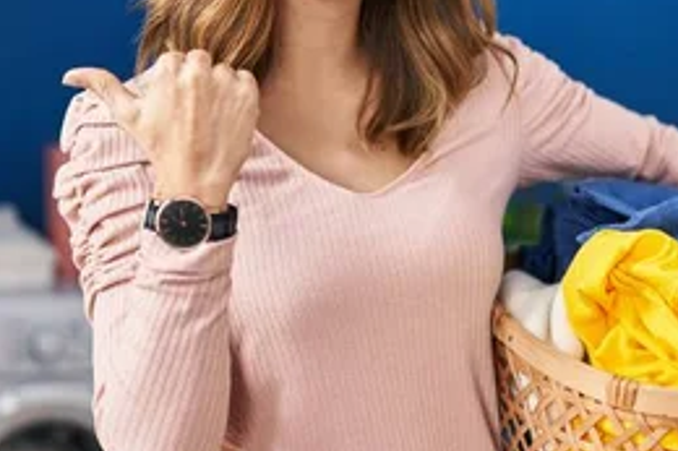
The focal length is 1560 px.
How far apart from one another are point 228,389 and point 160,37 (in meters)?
0.39

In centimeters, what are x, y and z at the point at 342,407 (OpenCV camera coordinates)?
(0, 16, 138)

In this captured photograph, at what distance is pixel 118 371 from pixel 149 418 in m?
0.04

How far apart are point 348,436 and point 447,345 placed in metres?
0.12

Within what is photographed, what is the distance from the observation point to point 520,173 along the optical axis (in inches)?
63.0

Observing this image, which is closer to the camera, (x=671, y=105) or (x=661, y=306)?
(x=661, y=306)

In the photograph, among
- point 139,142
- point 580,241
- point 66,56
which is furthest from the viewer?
point 66,56

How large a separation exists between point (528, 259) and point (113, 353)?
534mm

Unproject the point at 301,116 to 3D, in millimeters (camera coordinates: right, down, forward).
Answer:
(-36, -104, 1479)

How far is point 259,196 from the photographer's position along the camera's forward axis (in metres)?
1.37

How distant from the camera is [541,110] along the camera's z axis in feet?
5.22

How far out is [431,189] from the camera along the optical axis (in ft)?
4.69

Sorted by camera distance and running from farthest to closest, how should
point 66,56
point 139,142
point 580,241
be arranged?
1. point 66,56
2. point 580,241
3. point 139,142

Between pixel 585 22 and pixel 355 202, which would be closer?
pixel 355 202

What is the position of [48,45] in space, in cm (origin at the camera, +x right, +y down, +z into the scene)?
(-65, -40, 348)

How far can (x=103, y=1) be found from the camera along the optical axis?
138 inches

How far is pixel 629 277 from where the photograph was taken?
4.47 feet

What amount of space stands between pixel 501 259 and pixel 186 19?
0.37m

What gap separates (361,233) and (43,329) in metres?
1.83

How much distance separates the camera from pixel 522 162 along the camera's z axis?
1606mm

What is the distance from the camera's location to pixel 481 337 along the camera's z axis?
1438 millimetres

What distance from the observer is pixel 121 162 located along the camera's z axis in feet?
4.28

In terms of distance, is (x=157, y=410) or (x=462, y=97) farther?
(x=462, y=97)
